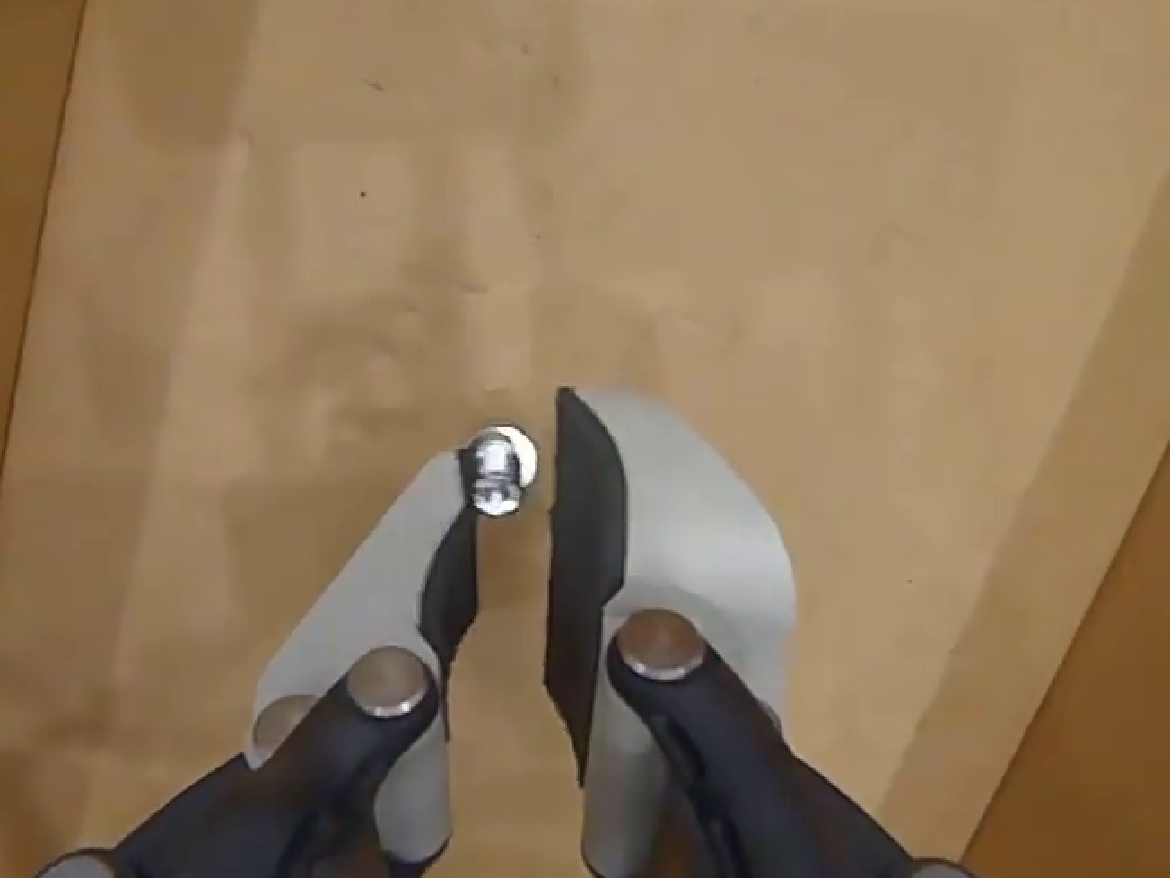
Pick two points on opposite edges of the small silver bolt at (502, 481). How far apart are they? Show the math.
Real size ~ 1.5 cm
Edge pixels: (491, 426), (509, 516)
Size in pixels = sqrt((509 - 491)**2 + (516 - 426)**2) = 92 px
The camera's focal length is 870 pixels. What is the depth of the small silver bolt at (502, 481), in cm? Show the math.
Depth = focal length * real size / size in pixels = 870 * 1.5 / 92 = 14.2 cm
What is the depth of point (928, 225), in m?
0.146
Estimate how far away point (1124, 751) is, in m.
0.159
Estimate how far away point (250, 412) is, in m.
0.138
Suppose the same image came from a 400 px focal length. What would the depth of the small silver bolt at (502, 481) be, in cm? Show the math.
Depth = focal length * real size / size in pixels = 400 * 1.5 / 92 = 6.5 cm
